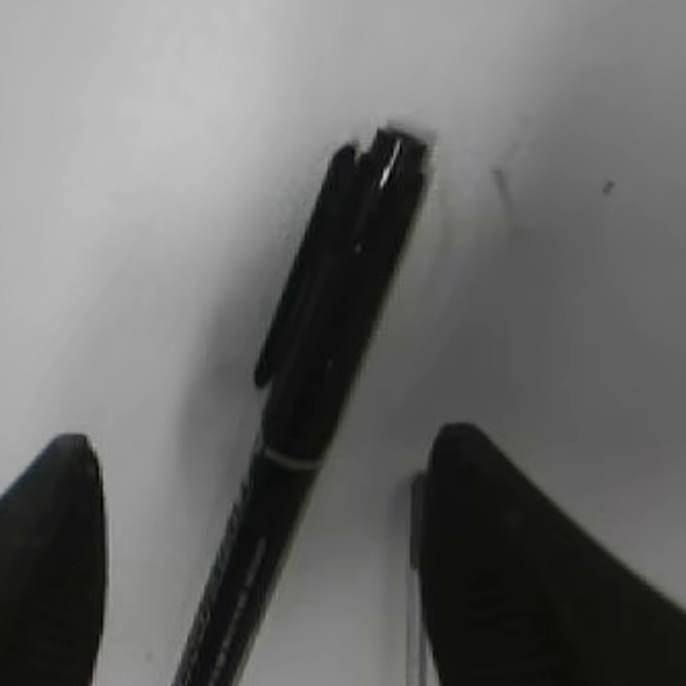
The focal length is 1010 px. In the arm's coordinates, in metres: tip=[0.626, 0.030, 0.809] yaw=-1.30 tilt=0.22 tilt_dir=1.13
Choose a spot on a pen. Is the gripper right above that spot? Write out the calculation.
Pen: at (293, 462)
Where the gripper would land: (284, 452)
Offset right in the image ≈ 0.002 m
Offset up in the image ≈ -0.001 m
Image right, in the arm's axes = (cos(yaw), sin(yaw)) = (cos(-1.30), sin(-1.30)) = (0.267, -0.964)
Image up, in the arm's axes = (-sin(yaw), cos(yaw)) = (0.964, 0.267)
Move = offset right × image right + offset up × image up = 0.002 × (0.267, -0.964) + (-0.001) × (0.964, 0.267) = (0.000, -0.002) m
Target = tip + move = (0.626, 0.030) + (0.000, -0.002) = (0.626, 0.028) m
Distance to move = √(0.000² + (-0.002)²) = 0.002 m
Lined up (within 0.02 m)? 0.002 < 0.02, so yes
